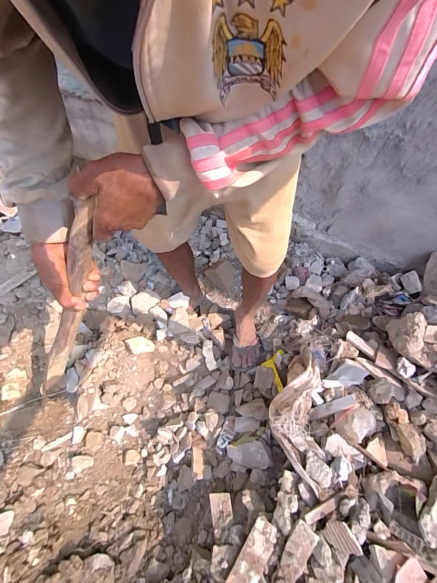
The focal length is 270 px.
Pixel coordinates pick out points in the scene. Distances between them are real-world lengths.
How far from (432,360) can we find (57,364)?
953 millimetres

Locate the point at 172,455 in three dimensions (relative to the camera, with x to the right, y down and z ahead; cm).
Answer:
(-14.6, 51.5, 85.9)

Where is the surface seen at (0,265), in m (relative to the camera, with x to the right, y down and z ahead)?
(-0.786, -0.093, 0.984)

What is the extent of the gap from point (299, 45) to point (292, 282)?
95.7cm

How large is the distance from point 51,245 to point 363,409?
779 millimetres

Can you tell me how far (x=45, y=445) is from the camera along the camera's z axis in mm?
827

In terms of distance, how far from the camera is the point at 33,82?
0.329 meters

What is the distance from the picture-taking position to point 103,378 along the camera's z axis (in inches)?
29.50

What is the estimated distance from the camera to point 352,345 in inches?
32.66

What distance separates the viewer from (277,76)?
0.211 metres

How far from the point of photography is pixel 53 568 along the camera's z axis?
0.620m

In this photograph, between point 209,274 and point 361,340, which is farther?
point 209,274

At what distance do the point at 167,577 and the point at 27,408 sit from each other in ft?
2.000

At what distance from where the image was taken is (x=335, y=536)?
563 mm

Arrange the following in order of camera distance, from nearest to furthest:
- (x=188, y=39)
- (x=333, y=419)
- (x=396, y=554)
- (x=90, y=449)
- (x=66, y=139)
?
(x=188, y=39) < (x=66, y=139) < (x=396, y=554) < (x=333, y=419) < (x=90, y=449)

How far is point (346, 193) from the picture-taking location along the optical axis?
0.890 metres

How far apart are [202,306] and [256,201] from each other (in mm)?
691

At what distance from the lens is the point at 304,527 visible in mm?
565

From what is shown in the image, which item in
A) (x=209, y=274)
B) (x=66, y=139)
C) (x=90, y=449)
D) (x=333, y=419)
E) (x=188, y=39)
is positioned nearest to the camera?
(x=188, y=39)

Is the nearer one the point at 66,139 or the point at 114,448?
the point at 66,139

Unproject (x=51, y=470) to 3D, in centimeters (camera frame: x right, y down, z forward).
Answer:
(-48.6, 52.1, 79.4)

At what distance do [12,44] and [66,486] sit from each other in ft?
3.244

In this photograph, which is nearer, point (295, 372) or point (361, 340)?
point (295, 372)
